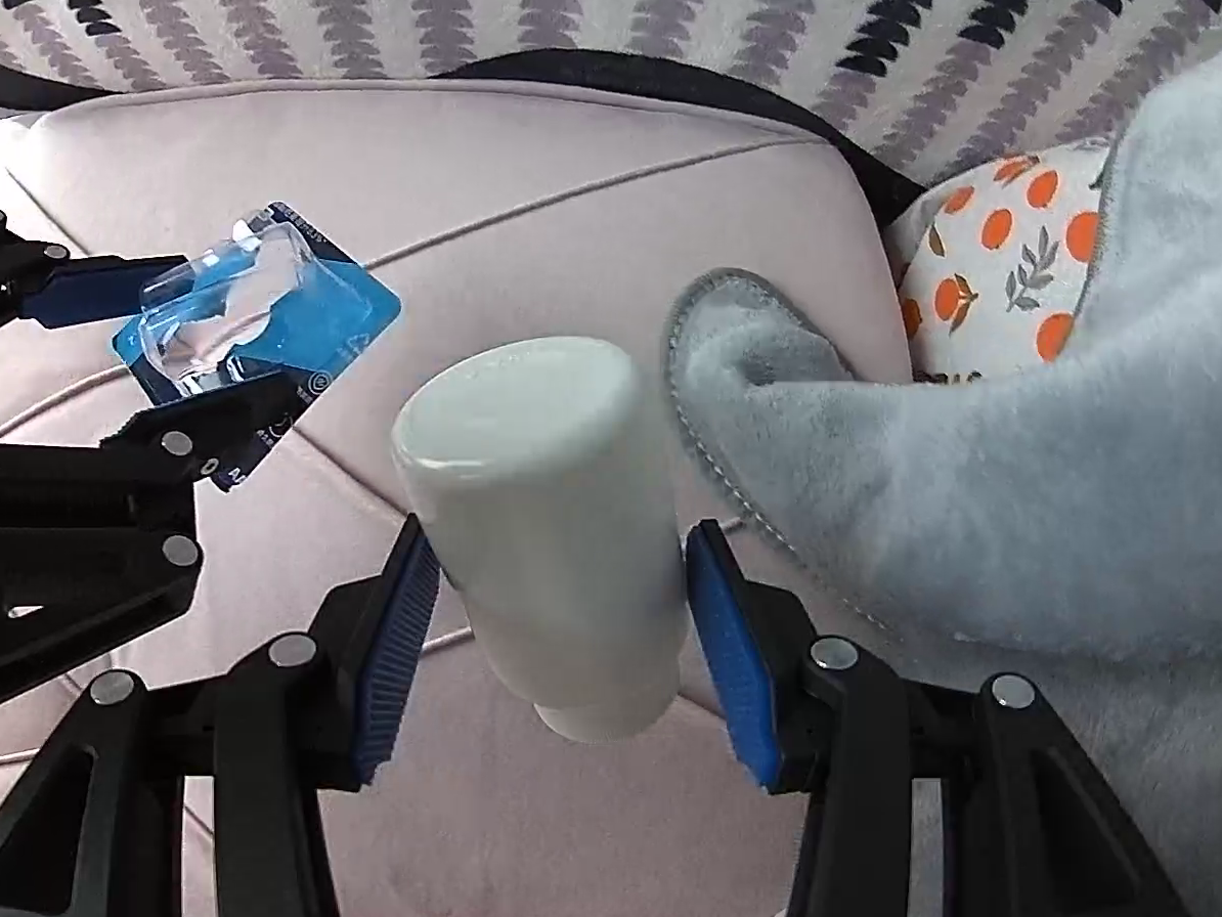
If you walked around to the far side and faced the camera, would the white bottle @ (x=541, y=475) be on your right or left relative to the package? Left
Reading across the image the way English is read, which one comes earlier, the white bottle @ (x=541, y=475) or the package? The package
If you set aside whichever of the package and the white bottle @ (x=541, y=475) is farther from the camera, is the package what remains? No
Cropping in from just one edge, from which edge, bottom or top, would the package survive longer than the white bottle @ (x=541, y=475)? Bottom
